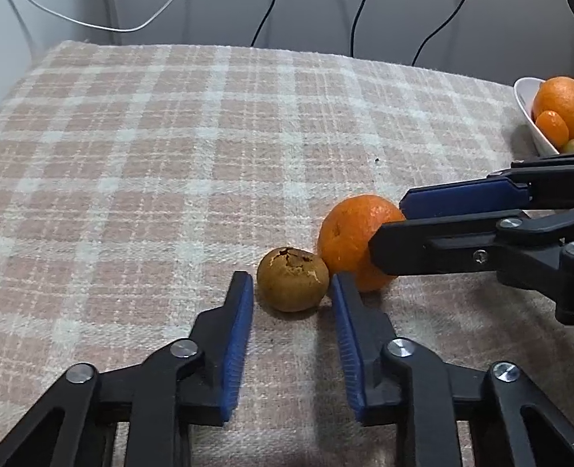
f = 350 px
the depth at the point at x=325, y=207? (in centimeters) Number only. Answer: 17.2
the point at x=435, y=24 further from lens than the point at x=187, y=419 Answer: yes
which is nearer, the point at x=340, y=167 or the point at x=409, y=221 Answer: point at x=409, y=221
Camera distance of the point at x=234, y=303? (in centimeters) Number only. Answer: 10.4
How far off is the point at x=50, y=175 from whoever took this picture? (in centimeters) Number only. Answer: 15.7
